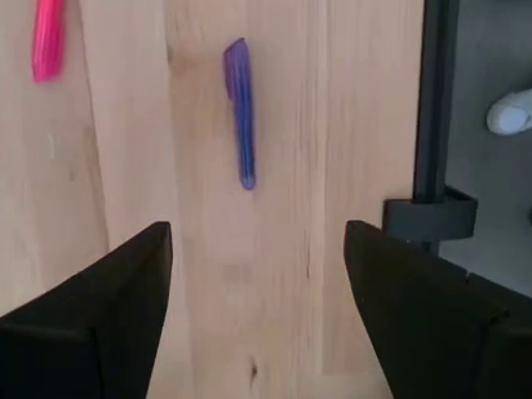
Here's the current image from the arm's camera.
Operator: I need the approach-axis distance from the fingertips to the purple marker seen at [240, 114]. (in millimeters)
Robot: around 147 mm
